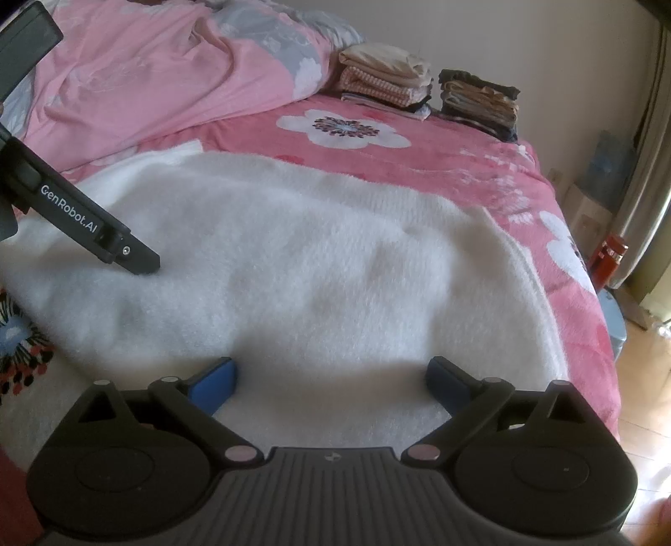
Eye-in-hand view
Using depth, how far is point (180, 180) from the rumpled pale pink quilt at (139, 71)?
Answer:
~36.7 centimetres
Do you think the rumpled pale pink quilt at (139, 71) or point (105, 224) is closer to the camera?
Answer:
The nearer one is point (105, 224).
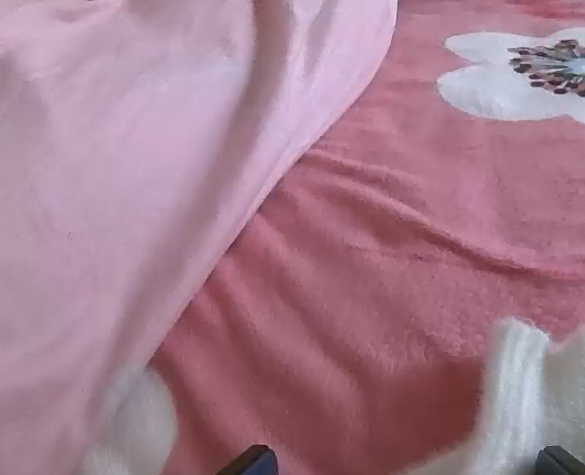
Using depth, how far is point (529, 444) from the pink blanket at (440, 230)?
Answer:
~12.8 centimetres
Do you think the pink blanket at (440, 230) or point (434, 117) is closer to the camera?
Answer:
The nearer one is the pink blanket at (440, 230).
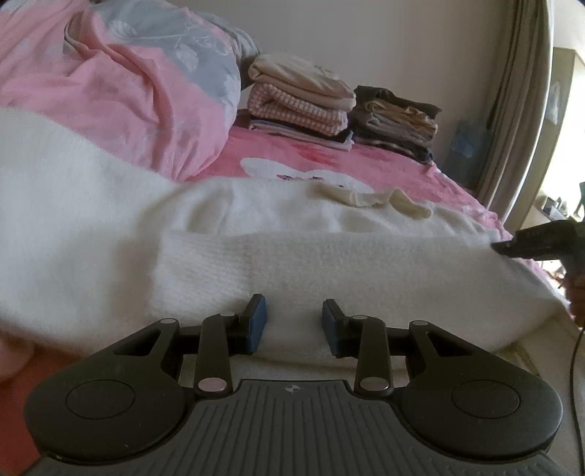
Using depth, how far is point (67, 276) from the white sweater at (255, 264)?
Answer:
~12.1 centimetres
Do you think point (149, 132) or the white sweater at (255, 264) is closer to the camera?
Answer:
The nearer one is the white sweater at (255, 264).
